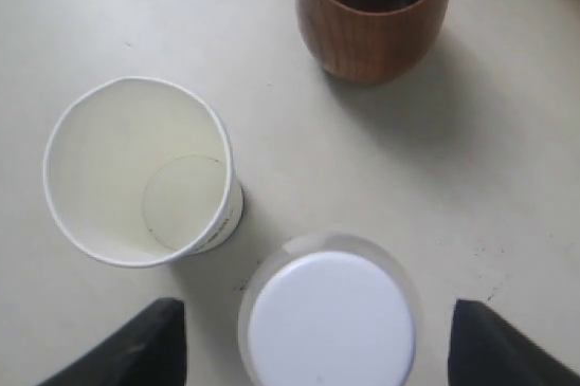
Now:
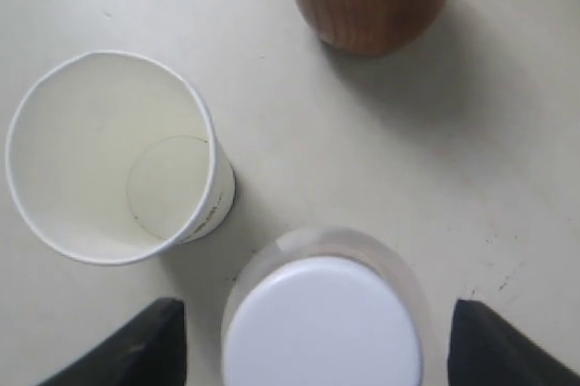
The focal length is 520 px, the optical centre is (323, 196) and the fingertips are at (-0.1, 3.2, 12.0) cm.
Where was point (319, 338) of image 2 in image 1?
[328, 316]
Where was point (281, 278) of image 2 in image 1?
[295, 267]
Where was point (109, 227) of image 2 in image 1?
[127, 237]
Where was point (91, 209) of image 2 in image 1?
[112, 219]
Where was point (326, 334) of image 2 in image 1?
[334, 313]
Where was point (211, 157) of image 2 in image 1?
[228, 171]
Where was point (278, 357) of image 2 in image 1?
[294, 332]
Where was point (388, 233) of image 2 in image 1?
[385, 246]
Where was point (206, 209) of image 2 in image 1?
[221, 220]
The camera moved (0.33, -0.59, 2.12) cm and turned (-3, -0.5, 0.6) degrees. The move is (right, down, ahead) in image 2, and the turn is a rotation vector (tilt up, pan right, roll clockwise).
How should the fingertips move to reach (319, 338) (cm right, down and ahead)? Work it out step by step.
Same point in image 1: (328, 316)
Lens distortion: small
Corrected for the turn = (328, 316) rotated by (3, 0.5, -0.6) degrees = (334, 288)
Shift in y = 288 - 338 = -50 px
Pixels from centre = 288 - 196 = 92 px
Depth = (focal length × move down - pixels from centre × move ahead) / shift = (520 × (-0.59) - 92 × 2.12) / (-50) = (-306.8 - 195.04) / (-50) = -501.84 / (-50) = 10.0 cm
Right of the camera = (x - centre x) × depth / focal length = (319 - 323) × 10.0 / 520 = -0.1 cm
Down from the camera = (y - centre y) × depth / focal length = (338 - 196) × 10.0 / 520 = 2.7 cm
From the fingertips = (right, down, depth) - fingertips = (-0.1, 2.7, 10.0) - (-0.1, 3.2, 12.0) = (0.0, -0.5, -2.0) cm
Between the fingers? maybe
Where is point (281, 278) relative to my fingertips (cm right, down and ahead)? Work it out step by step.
Same point in image 1: (295, 267)
Lens distortion: small
Corrected for the turn = (295, 267) rotated by (3, 0.5, -0.6) degrees = (300, 240)
Shift in y = 240 - 278 = -38 px
Pixels from centre = 240 - 196 = 44 px
Depth = (focal length × move down - pixels from centre × move ahead) / shift = (520 × (-0.59) - 44 × 2.12) / (-38) = (-306.8 - 93.28) / (-38) = -400.08 / (-38) = 10.5 cm
Right of the camera = (x - centre x) × depth / focal length = (281 - 323) × 10.5 / 520 = -0.8 cm
Down from the camera = (y - centre y) × depth / focal length = (278 - 196) × 10.5 / 520 = 1.7 cm
From the fingertips = (right, down, depth) - fingertips = (-0.8, 1.7, 10.5) - (-0.1, 3.2, 12.0) = (-0.7, -1.5, -1.5) cm
Between the fingers? no
